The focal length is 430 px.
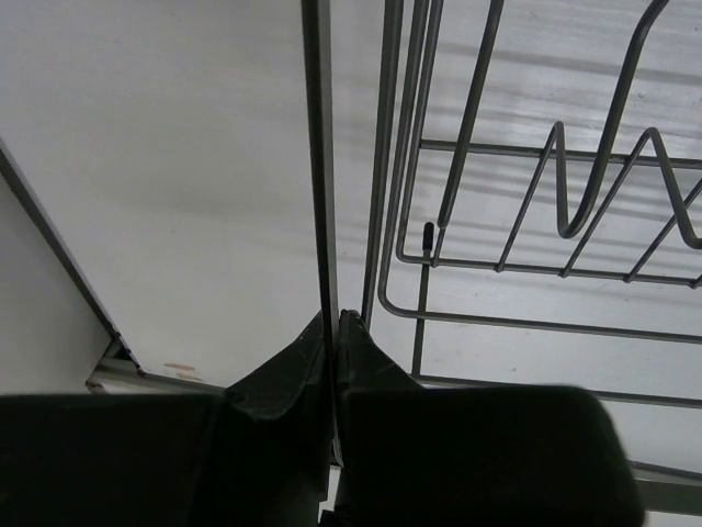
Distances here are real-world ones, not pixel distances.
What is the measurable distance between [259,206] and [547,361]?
22.3 cm

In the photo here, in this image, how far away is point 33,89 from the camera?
21.5 cm

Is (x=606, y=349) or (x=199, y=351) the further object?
(x=199, y=351)

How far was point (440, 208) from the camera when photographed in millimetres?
219

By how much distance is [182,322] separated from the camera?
351mm

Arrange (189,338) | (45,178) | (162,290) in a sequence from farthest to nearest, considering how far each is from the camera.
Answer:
(189,338), (162,290), (45,178)

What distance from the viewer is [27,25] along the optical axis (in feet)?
0.626

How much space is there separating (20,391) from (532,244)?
44.1 cm

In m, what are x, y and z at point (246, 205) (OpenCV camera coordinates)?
(-0.062, -0.037, 0.246)

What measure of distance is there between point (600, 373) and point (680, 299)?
0.085 meters

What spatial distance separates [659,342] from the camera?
10.48 inches

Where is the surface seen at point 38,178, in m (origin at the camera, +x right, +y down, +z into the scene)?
(-0.193, -0.056, 0.260)

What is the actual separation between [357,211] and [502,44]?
0.347 ft

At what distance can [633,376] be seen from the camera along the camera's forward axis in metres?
0.295

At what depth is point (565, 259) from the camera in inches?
9.13

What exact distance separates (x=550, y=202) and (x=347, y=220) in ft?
0.343

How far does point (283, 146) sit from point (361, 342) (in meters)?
0.137

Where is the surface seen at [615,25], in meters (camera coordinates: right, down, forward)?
(0.093, -0.086, 0.151)

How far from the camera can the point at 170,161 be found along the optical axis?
9.17 inches

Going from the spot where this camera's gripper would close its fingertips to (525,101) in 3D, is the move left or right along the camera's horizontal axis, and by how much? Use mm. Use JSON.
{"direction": "right", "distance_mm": 77}

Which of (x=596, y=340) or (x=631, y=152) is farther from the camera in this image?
(x=596, y=340)

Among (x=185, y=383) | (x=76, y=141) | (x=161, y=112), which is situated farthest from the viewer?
(x=185, y=383)

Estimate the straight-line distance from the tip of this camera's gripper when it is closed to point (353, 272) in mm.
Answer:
123

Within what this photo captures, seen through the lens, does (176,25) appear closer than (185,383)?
Yes

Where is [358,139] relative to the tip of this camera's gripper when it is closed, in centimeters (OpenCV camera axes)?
(0.8, -7.8, 5.3)

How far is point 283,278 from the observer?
0.287 metres

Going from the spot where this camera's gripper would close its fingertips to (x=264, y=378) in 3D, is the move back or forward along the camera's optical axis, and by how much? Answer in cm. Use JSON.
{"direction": "back", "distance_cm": 6.4}
